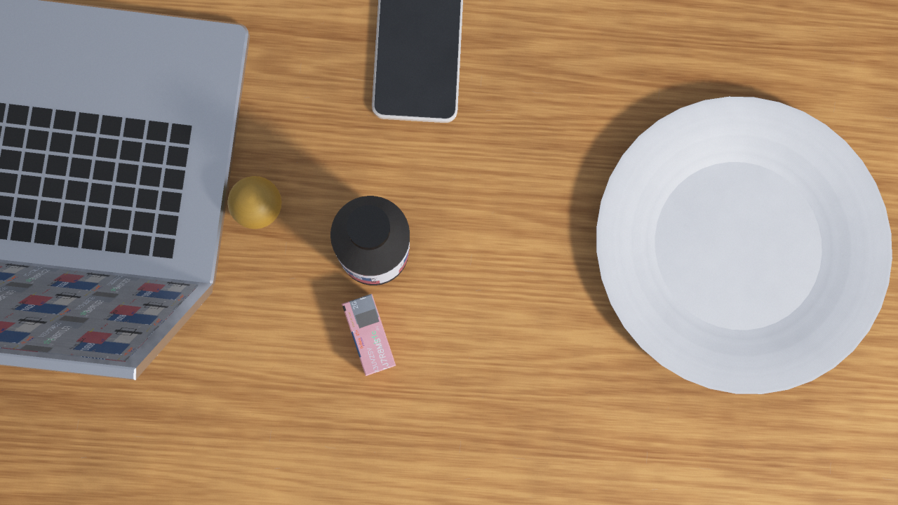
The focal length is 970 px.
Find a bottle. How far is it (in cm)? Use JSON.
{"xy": [371, 240], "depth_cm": 67.1}
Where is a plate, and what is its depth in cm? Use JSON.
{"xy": [744, 245], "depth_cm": 82.0}
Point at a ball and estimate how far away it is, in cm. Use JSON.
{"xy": [254, 202], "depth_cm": 76.5}
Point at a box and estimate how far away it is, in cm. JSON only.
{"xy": [368, 334], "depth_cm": 77.3}
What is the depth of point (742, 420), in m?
0.81
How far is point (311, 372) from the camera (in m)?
0.79
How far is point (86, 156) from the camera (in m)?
0.79
